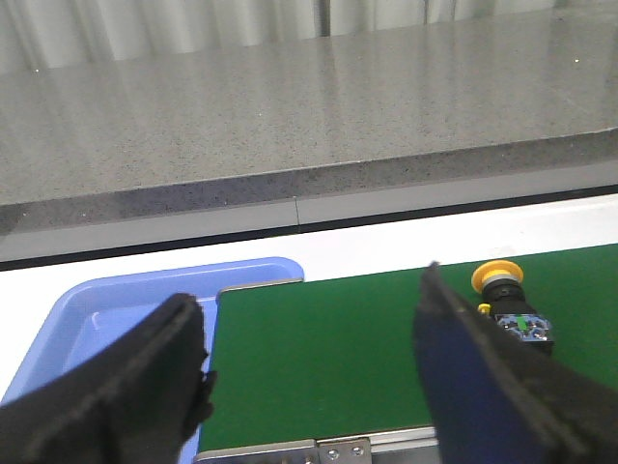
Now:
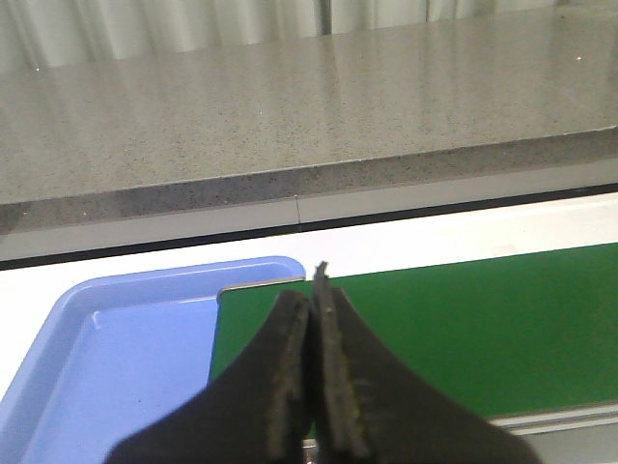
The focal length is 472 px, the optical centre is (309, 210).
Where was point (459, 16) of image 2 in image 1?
[458, 18]
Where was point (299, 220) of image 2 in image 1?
[299, 221]
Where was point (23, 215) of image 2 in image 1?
[23, 216]
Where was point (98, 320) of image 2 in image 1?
[98, 321]
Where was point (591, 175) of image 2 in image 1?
[589, 177]
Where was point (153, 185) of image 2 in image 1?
[152, 186]
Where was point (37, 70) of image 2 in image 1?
[36, 71]
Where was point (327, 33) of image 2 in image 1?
[327, 35]
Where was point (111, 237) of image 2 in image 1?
[110, 238]
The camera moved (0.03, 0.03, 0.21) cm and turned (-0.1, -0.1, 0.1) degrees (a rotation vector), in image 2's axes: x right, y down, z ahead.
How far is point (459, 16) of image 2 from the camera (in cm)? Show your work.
Match in image 1: (458, 18)
Lens distortion: small
Without the rotation = (458, 18) rotated by (0.1, 0.1, -0.1) degrees = (459, 17)
Disparity in y = 17 − 16 = 1 px, too small to triangulate
Estimated depth ≈ 110.8 cm
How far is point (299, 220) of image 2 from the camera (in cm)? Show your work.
Match in image 1: (299, 221)
Lens distortion: small
Without the rotation = (299, 221) rotated by (0.1, 0.1, -0.1) degrees = (300, 220)
Disparity in x = 300 − 299 = 1 px, too small to triangulate
Estimated depth ≈ 61.0 cm
